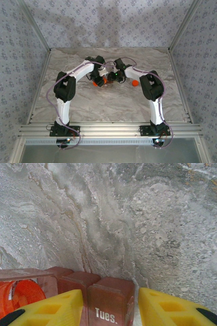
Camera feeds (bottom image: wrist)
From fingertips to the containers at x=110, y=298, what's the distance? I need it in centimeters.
1.1 cm
